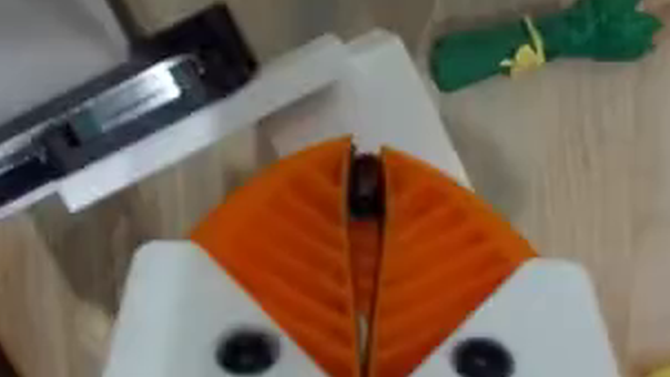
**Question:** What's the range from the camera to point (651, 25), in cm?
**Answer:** I'd estimate 34.4cm.

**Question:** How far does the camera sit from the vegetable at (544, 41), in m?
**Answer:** I'd estimate 0.349m.

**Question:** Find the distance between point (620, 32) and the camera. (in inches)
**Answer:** 13.7in from the camera.

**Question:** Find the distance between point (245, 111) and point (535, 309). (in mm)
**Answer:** Somewhere around 77mm.

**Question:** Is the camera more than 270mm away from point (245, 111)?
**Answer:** No

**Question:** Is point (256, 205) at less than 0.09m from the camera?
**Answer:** No

